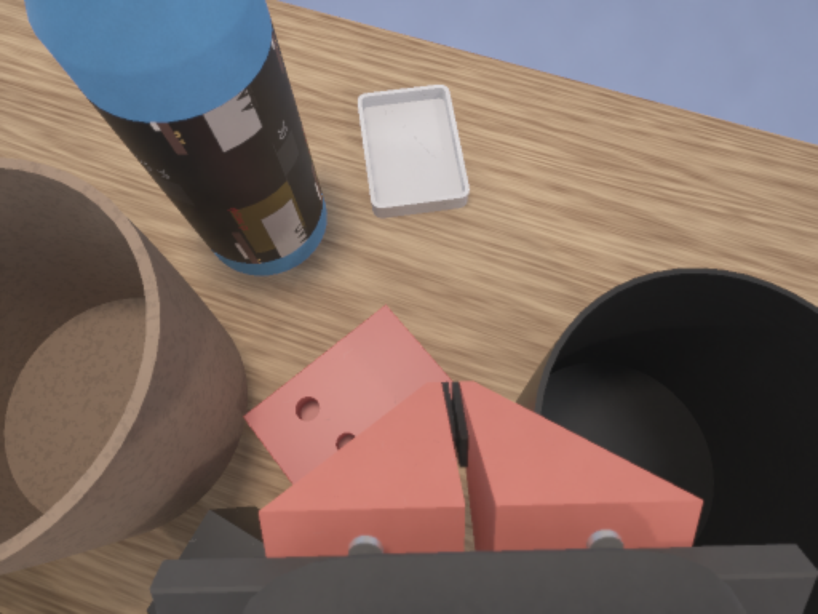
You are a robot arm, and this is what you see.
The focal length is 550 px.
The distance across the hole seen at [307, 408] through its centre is 1 centimetre.
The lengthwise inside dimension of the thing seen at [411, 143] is 6 centimetres.
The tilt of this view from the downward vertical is 19°.
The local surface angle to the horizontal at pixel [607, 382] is 0°.
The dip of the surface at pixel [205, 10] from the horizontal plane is 65°.
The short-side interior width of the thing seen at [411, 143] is 4 centimetres.
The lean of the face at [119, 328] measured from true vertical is 90°.
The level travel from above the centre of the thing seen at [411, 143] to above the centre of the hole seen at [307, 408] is 14 centimetres.
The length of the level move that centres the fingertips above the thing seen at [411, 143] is 15 centimetres.
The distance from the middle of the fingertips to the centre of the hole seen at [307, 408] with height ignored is 5 centimetres.
